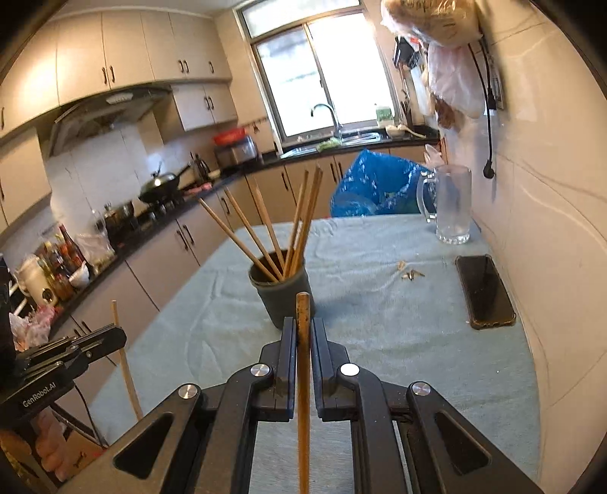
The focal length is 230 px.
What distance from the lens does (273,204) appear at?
70.24 inches

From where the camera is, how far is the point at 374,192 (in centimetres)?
79.8

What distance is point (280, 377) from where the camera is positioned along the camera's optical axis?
74 mm

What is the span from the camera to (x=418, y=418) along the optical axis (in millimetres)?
50

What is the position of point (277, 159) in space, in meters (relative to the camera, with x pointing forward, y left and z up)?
(1.650, 0.169, 0.788)

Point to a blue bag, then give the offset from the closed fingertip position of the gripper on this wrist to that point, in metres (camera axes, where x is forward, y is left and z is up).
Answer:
[375,187], offset (0.665, -0.279, 0.313)

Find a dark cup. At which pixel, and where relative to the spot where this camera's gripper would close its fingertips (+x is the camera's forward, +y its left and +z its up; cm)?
[282,290], offset (17.2, 2.3, 0.0)

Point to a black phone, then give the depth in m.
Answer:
[483, 290], 0.279 m

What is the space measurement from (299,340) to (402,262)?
0.353m

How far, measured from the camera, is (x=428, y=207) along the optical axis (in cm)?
60.2

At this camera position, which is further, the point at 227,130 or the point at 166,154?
the point at 227,130

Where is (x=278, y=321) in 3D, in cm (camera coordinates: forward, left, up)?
(34.2, 3.1, -8.9)

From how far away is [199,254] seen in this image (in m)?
1.325

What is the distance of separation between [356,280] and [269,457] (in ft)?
1.028

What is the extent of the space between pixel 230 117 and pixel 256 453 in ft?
7.727

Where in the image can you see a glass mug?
(451, 203)

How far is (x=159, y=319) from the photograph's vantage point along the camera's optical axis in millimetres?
454

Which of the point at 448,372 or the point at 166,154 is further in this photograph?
the point at 166,154

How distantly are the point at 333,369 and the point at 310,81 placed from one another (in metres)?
2.313

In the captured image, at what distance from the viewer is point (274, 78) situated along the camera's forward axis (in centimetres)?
172.2

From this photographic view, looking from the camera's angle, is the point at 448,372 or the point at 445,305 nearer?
the point at 448,372
